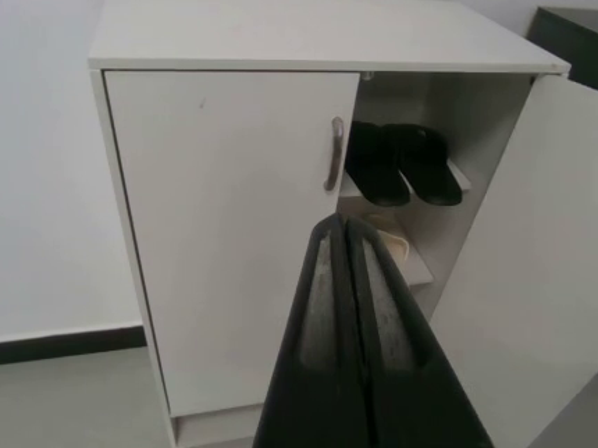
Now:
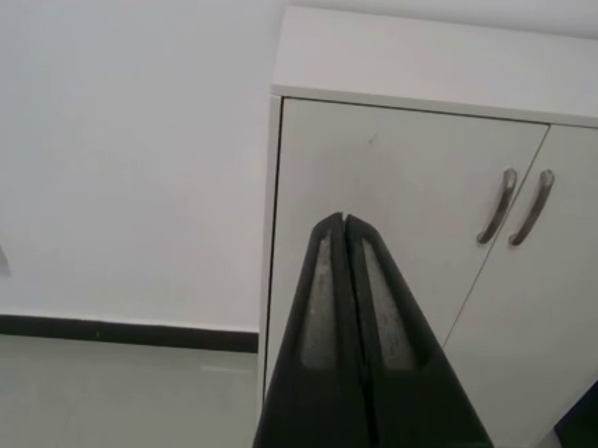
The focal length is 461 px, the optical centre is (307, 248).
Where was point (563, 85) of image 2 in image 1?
[375, 38]
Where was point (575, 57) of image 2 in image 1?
[390, 15]
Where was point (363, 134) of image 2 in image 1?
[193, 99]
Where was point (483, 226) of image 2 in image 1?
[326, 174]
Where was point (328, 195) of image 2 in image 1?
[174, 164]
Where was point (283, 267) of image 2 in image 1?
[147, 243]
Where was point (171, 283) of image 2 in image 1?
[54, 289]
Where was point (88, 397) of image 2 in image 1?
out of view
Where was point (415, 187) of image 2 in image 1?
[255, 145]
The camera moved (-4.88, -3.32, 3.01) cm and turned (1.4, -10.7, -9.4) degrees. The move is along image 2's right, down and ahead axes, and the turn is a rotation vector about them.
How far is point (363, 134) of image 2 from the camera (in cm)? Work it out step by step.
In image 1: (193, 99)
Lens distortion: small
With the camera's turn undone = (193, 99) rotated by (-1.4, 10.7, 9.4) degrees = (305, 105)
Shift in x = 305 - 363 = -58 px
Pixels from centre = 305 - 307 = -2 px
Depth = (focal length · move right - pixels from centre · move ahead) / shift = (461 · (-4.88) - (-2) · 3.01) / (-58) = (-2249.68 - (-6.02)) / (-58) = -2243.66 / (-58) = 38.7 cm
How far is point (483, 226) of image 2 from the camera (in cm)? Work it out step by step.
In image 1: (326, 174)
Lens distortion: small
With the camera's turn undone = (326, 174) rotated by (-1.4, 10.7, 9.4) degrees = (425, 195)
Shift in x = 425 - 483 = -58 px
Pixels from centre = 425 - 307 = 118 px
Depth = (focal length · move right - pixels from centre · move ahead) / shift = (461 · (-4.88) - 118 · 3.01) / (-58) = (-2249.68 - 355.18) / (-58) = -2604.86 / (-58) = 44.9 cm
